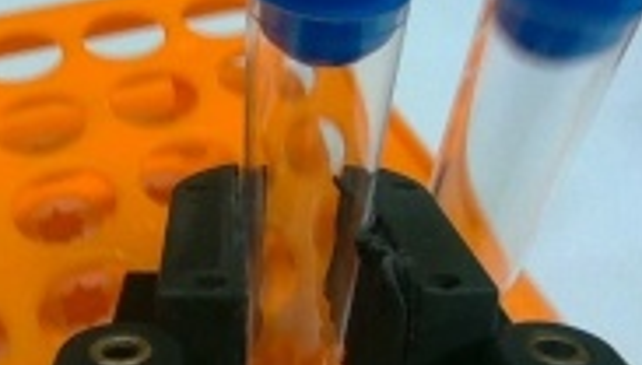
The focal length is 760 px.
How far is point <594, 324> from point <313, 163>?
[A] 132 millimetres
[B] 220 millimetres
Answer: A
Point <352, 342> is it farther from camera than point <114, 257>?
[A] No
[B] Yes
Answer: A
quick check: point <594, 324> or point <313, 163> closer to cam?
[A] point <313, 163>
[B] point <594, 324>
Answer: A
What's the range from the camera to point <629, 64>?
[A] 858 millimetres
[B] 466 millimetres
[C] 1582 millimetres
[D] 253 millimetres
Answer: D
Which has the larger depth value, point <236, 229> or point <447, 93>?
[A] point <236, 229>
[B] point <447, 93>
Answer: B
